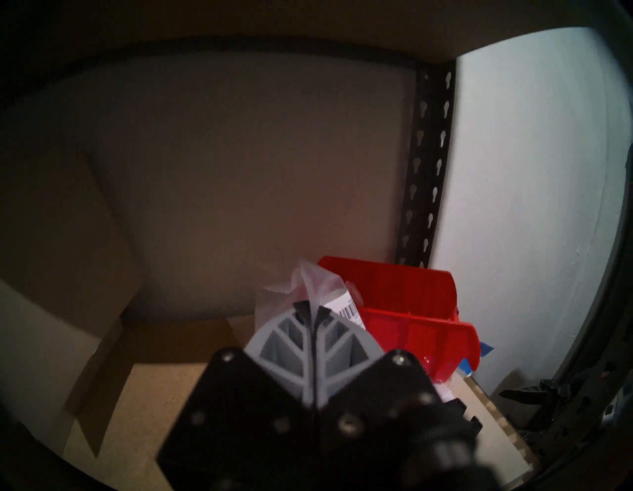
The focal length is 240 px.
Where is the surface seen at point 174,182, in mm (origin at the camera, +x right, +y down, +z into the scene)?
(-177, -78, 289)

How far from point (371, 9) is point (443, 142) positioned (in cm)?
19.1

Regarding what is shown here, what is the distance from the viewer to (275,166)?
306 millimetres

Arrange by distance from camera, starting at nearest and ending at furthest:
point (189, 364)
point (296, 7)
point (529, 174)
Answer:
point (296, 7), point (189, 364), point (529, 174)

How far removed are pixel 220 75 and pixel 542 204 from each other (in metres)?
0.621

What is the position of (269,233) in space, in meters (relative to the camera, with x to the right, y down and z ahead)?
(-0.064, -0.015, 0.338)

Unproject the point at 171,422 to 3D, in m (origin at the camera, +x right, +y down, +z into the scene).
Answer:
(-0.138, 0.172, 0.197)

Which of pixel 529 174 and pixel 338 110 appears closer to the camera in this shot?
pixel 338 110

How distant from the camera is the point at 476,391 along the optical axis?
240 mm

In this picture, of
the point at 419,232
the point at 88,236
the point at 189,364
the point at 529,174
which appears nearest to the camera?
the point at 88,236

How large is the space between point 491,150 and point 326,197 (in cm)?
29.5

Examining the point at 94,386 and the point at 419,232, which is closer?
the point at 94,386

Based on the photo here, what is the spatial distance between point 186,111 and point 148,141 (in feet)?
0.196

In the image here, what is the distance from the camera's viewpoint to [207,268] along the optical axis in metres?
0.339

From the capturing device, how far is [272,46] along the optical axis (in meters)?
0.242

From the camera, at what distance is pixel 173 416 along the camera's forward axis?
8.02 inches

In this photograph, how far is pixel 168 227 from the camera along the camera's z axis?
0.308 metres

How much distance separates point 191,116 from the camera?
265mm

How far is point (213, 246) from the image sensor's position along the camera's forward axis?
32.9 centimetres

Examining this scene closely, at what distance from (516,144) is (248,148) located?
1.477ft

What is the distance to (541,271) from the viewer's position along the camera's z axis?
1.627 feet

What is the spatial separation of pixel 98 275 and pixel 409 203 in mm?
395

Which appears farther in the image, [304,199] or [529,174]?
[529,174]
